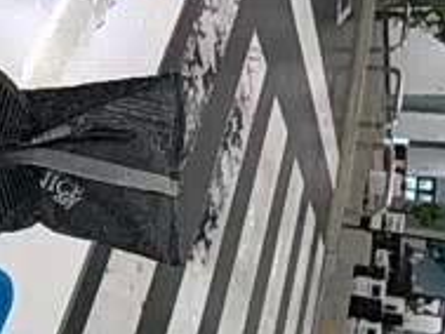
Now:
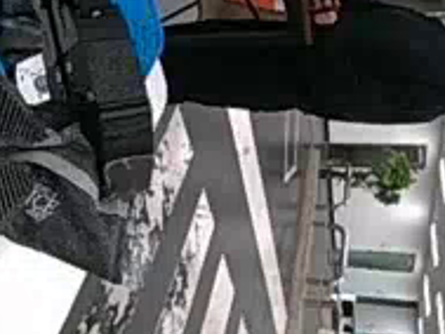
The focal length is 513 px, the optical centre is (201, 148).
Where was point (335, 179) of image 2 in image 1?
[392, 20]
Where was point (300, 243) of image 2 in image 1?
[352, 87]
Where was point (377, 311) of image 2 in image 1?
[431, 154]
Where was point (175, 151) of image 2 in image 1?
out of view
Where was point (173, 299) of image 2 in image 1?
[229, 139]
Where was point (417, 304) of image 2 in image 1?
out of view
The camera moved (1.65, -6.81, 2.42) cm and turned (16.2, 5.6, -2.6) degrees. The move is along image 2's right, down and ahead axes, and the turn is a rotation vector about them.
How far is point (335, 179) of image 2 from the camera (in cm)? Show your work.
Match in image 1: (392, 20)
Lens distortion: small
Corrected for the turn = (392, 20) rotated by (-16.2, -5.6, 2.6) degrees = (334, 176)
Shift in y = 176 − 179 = -3 px, too small to triangulate
Depth ≈ 951.2 cm
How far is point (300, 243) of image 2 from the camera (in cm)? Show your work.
Match in image 1: (352, 87)
Lens distortion: small
Corrected for the turn = (352, 87) rotated by (-16.2, -5.6, 2.6) degrees = (299, 239)
Shift in y = 239 − 243 = -4 px, too small to triangulate
Depth ≈ 791.8 cm
